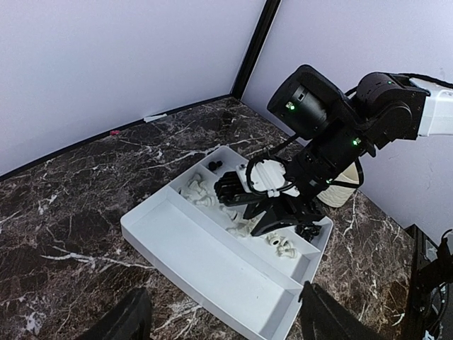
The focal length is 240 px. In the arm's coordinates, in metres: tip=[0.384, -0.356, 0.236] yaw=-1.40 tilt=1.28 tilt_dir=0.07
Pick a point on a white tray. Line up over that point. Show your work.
White tray: pixel (235, 275)
Where the gripper would land: below the image
Error right in the image ~ 0.083 m
Error up in the image ~ 0.111 m
Image right, in the arm's axes = (cos(yaw), sin(yaw)) = (cos(-1.40), sin(-1.40)) = (0.170, -0.985)
Image up, in the arm's axes = (-sin(yaw), cos(yaw)) = (0.985, 0.170)
Move = error right * image right + error up * image up = 0.083 * (0.170, -0.985) + 0.111 * (0.985, 0.170) = (0.123, -0.063) m
Goal = tip + move = (0.384, -0.356) + (0.123, -0.063) = (0.507, -0.419) m
Distance to move = sqrt(0.123**2 + (-0.063)**2) = 0.138 m
Lined up to begin with (within 0.02 m)? 0.138 >= 0.02, so no
